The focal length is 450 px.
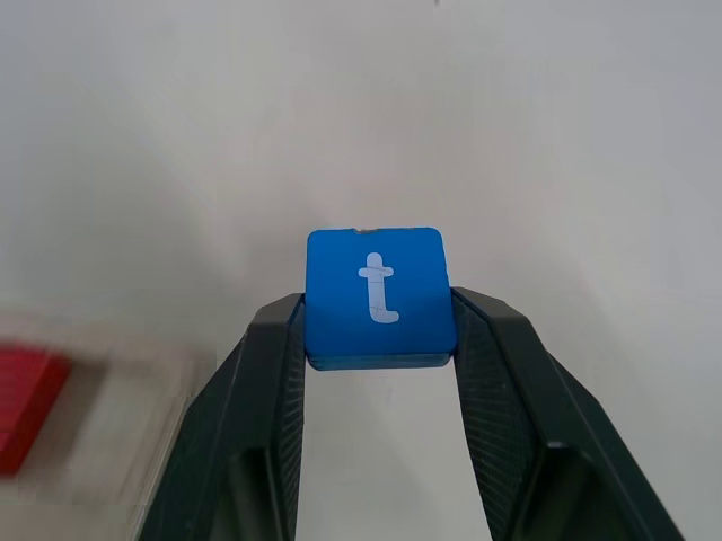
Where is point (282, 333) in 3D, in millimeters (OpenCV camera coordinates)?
(-12, 10, 75)

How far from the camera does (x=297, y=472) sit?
0.248 feet

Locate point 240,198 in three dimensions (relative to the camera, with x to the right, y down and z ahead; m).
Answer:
(-0.040, -0.026, 0.158)

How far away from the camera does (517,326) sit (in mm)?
74

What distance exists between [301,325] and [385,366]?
0.022 meters

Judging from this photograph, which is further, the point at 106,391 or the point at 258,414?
the point at 106,391

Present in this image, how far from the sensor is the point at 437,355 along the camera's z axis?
93mm

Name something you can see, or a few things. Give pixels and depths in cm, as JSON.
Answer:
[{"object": "blue block", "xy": [379, 295], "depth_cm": 9.9}]

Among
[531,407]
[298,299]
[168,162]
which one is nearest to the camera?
[531,407]

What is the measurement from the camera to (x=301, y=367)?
83 mm

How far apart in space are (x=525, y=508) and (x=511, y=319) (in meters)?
0.029

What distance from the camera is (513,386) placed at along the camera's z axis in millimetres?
64

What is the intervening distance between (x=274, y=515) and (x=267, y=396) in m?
0.018

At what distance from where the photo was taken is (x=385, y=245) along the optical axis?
10.7 cm

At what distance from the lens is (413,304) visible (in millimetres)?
97

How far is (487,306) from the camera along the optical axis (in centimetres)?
8.5

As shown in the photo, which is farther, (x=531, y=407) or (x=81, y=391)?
(x=81, y=391)

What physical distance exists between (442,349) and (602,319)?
3.22 inches
